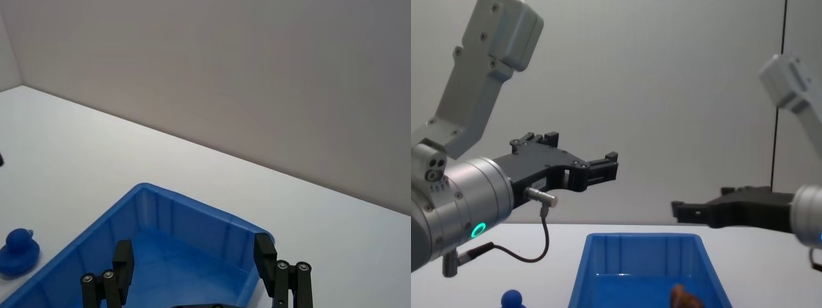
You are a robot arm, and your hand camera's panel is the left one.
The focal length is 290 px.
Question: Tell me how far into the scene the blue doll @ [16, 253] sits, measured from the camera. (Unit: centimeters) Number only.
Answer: 33.0

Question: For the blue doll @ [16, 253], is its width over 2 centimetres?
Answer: Yes

